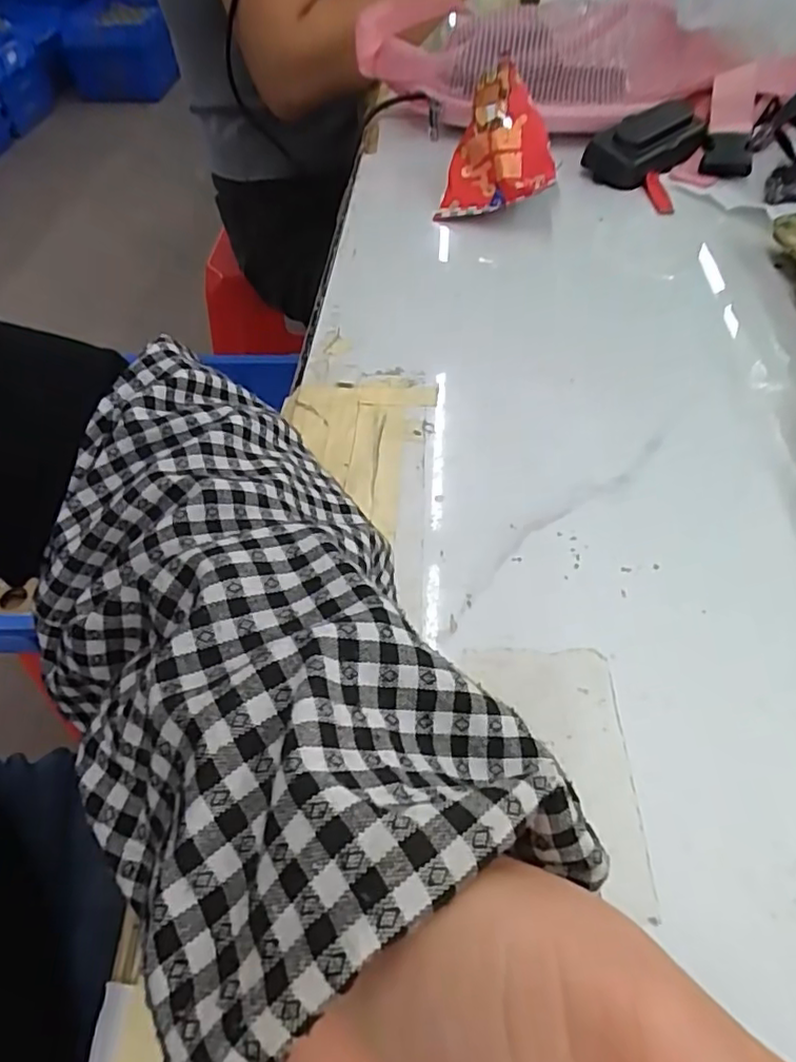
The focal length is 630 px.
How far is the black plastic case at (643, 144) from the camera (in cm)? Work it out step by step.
Opposite edges: (589, 175), (699, 118)
Real size ~ 9.8 cm
Size in the image = sqrt((699 - 589)**2 + (175 - 118)**2) = 124 px
Depth = focal length * real size / size in the image = 630 * 9.8 / 124 = 49.8 cm
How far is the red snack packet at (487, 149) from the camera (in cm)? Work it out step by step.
Opposite edges: (509, 59), (453, 219)
Real size ~ 12.2 cm
Size in the image = sqrt((509 - 453)**2 + (219 - 59)**2) = 170 px
Depth = focal length * real size / size in the image = 630 * 12.2 / 170 = 45.2 cm
